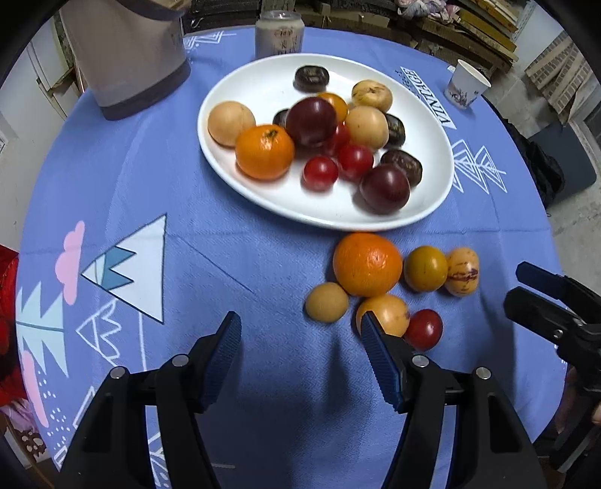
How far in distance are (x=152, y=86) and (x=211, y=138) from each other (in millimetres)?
173

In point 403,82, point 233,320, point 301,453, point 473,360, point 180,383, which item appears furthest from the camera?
point 403,82

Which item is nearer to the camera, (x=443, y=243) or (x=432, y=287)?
(x=432, y=287)

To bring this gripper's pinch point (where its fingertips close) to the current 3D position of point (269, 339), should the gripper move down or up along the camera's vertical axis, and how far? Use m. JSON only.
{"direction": "down", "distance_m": 0.025}

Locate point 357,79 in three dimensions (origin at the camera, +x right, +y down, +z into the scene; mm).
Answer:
(74, -234, 235)

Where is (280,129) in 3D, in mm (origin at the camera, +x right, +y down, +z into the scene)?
(-16, -95, 154)

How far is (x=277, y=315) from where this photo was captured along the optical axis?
0.164 metres

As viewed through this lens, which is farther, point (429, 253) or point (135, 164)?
point (135, 164)

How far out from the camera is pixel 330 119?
0.148 meters

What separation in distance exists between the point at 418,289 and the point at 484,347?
0.122m

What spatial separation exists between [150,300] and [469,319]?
0.290 metres

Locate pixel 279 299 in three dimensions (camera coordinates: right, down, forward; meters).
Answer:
(-0.016, 0.032, 0.167)

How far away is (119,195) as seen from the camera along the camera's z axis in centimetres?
17.6

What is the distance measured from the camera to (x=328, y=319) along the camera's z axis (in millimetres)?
150

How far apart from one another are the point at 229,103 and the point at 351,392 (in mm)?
256

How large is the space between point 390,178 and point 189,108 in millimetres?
243

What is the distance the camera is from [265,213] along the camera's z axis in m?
0.184

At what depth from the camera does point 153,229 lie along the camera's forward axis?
0.171 m

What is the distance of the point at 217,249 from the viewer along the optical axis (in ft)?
0.566

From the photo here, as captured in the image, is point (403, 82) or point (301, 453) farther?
point (403, 82)

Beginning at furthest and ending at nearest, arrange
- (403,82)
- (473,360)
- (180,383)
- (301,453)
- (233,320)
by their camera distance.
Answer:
(403,82) → (473,360) → (301,453) → (233,320) → (180,383)

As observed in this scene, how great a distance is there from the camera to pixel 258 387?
14.8cm

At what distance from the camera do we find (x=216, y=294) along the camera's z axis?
0.537 feet

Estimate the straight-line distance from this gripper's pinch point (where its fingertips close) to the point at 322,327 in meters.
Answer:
0.043

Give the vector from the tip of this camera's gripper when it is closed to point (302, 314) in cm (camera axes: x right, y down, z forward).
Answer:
(0.1, 0.8, 3.6)

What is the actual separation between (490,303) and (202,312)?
0.929 feet

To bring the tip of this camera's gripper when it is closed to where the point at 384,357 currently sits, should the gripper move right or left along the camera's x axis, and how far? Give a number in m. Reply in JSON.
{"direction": "right", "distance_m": 0.034}
